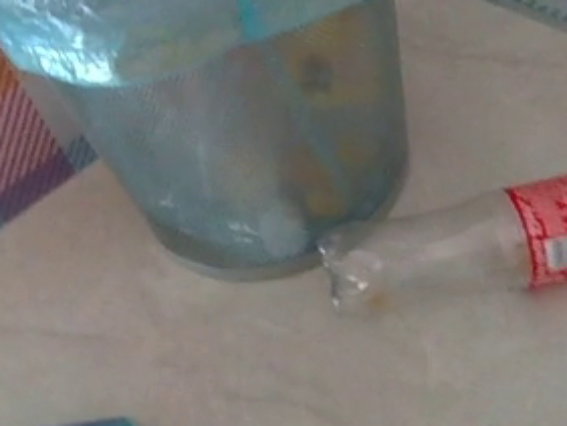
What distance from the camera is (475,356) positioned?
497mm

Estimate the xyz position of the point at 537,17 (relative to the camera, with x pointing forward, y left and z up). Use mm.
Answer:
(700, -212, 165)

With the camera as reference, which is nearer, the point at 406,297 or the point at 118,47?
the point at 118,47

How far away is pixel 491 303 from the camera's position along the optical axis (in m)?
0.518

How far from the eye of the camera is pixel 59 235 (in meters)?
0.655

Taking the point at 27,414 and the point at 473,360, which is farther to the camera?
the point at 27,414

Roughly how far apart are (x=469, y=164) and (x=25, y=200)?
1.378ft

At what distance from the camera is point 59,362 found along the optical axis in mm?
567

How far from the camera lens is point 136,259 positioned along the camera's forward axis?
0.615 meters

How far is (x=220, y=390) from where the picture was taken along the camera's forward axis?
52.1cm

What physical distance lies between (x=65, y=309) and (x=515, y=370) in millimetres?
324

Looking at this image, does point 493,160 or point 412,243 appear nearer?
point 412,243

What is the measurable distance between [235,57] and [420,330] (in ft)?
0.701

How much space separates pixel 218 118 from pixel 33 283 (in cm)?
26.9

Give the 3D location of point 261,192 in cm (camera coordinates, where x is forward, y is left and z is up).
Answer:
(50.0, 1.5, 1.3)

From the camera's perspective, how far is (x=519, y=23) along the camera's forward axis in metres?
0.682

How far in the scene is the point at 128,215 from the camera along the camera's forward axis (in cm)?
65.1

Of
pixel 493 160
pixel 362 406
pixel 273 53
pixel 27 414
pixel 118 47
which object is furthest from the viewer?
pixel 493 160

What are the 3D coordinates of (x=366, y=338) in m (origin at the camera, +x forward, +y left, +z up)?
(0.522, -0.052, -0.081)

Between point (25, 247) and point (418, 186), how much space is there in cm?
32.6

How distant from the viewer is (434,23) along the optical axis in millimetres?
710

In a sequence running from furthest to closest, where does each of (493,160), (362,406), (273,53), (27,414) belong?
(493,160)
(27,414)
(362,406)
(273,53)

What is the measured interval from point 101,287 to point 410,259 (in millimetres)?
244
